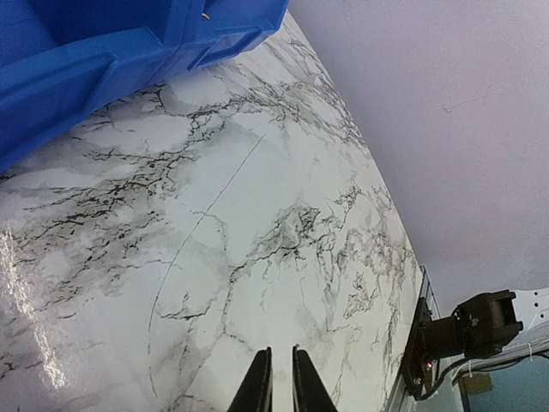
(1) Which is the more distant of the surface at (x=407, y=196) and the surface at (x=377, y=281)?
Solution: the surface at (x=407, y=196)
(2) Which is the more distant of the surface at (x=497, y=76) and the surface at (x=165, y=126)?
Solution: the surface at (x=497, y=76)
(3) Which is the more distant of the surface at (x=370, y=309) and the surface at (x=111, y=124)?
Solution: the surface at (x=370, y=309)
